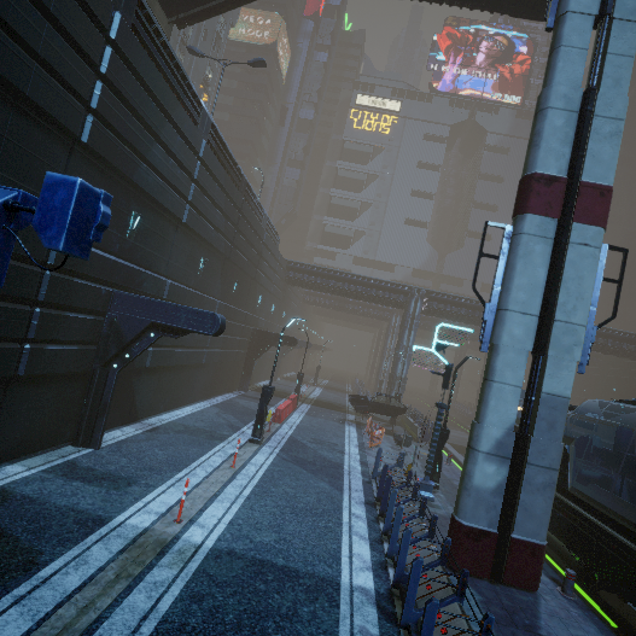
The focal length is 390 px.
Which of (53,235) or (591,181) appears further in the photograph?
(591,181)

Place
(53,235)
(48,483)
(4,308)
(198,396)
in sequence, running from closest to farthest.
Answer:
(53,235), (4,308), (48,483), (198,396)

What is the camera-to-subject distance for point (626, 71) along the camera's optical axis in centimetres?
1001

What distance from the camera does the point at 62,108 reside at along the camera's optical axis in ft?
29.8

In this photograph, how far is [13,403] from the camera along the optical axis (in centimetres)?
973

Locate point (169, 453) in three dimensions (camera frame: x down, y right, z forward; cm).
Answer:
(460, -502, 1309)

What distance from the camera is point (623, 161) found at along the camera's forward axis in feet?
247

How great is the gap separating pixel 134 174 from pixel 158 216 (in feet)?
7.62

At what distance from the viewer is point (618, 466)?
1063 cm

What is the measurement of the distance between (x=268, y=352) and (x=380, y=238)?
4762 centimetres

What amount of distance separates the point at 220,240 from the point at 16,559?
51.4 feet

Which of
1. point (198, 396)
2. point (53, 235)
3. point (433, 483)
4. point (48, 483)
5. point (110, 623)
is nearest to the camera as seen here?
point (53, 235)

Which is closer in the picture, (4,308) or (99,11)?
(4,308)

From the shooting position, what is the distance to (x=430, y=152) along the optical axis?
78.7m

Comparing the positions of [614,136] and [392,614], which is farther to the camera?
[614,136]

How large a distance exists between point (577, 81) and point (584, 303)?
5.84m

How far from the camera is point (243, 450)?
15057 millimetres

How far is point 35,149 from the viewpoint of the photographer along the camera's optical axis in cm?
888

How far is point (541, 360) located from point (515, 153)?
83200 millimetres

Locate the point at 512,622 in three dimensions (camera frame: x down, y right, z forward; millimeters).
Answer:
(6267, 4008, 7744)

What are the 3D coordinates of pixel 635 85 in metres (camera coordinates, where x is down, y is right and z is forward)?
(-45.90, 62.76, 76.11)

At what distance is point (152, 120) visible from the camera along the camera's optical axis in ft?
40.9

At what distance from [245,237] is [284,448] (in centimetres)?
1316
